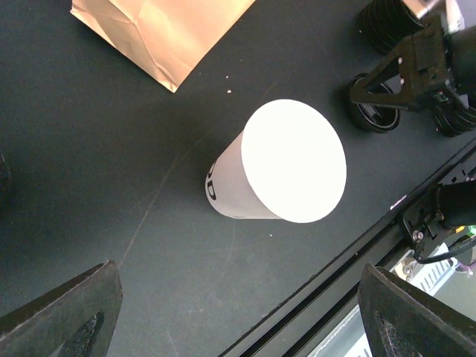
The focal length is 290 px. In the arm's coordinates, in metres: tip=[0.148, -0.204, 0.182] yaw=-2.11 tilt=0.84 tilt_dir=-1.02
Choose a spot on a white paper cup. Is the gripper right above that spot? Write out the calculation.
White paper cup: at (283, 169)
Where the gripper would land: (147, 269)
Error right in the picture ~ 0.064 m
Error up in the picture ~ 0.068 m
Picture right, in the arm's axes = (cos(yaw), sin(yaw)) = (cos(-2.11), sin(-2.11)) = (-0.513, -0.858)
Picture up, in the arm's axes = (-sin(yaw), cos(yaw)) = (0.858, -0.513)
Move = error right * picture right + error up * picture up = 0.064 * (-0.513, -0.858) + 0.068 * (0.858, -0.513) = (0.026, -0.090) m
Goal = tip + move = (0.148, -0.204) + (0.026, -0.090) = (0.174, -0.294) m
Distance to move = sqrt(0.026**2 + (-0.090)**2) = 0.094 m
Lined up (within 0.02 m)? 0.094 >= 0.02, so no
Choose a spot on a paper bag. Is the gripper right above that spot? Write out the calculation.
Paper bag: at (166, 36)
Where the gripper would land: (147, 269)
Error right in the picture ~ -0.014 m (as if seen from straight overhead; perspective puts the point's pixel right of the landing spot)
Error up in the picture ~ 0.176 m
Picture right, in the arm's axes = (cos(yaw), sin(yaw)) = (cos(-2.11), sin(-2.11)) = (-0.513, -0.858)
Picture up, in the arm's axes = (-sin(yaw), cos(yaw)) = (0.858, -0.513)
Move = error right * picture right + error up * picture up = -0.014 * (-0.513, -0.858) + 0.176 * (0.858, -0.513) = (0.158, -0.078) m
Goal = tip + move = (0.148, -0.204) + (0.158, -0.078) = (0.306, -0.282) m
Distance to move = sqrt(0.158**2 + (-0.078)**2) = 0.176 m
Lined up (within 0.02 m)? 0.176 >= 0.02, so no
